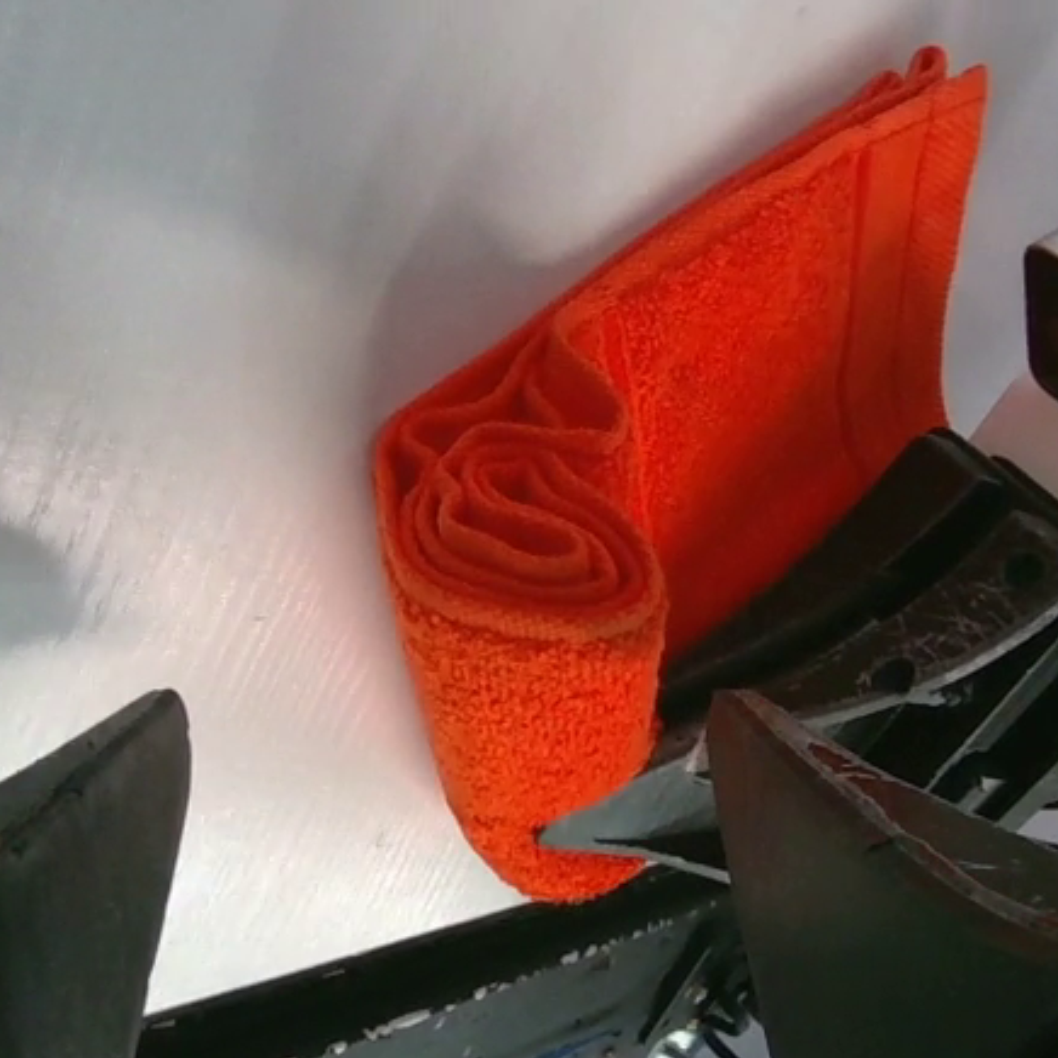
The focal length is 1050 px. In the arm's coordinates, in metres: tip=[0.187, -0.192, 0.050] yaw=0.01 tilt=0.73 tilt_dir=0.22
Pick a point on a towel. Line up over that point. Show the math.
Towel: at (615, 474)
Going straight down, the gripper lands at: (276, 562)
Error right in the picture ~ 0.047 m
Error up in the picture ~ 0.012 m
Picture right, in the arm's axes = (cos(yaw), sin(yaw)) = (cos(0.01), sin(0.01)) = (1.000, 0.010)
Picture up, in the arm's axes = (-sin(yaw), cos(yaw)) = (-0.010, 1.000)
Move = error right * picture right + error up * picture up = 0.047 * (1.000, 0.010) + 0.012 * (-0.010, 1.000) = (0.047, 0.012) m
New position = tip + move = (0.187, -0.192) + (0.047, 0.012) = (0.234, -0.180) m
Distance to move = sqrt(0.047**2 + 0.012**2) = 0.049 m
Already lined up (within 0.02 m)? 0.049 >= 0.02, so no
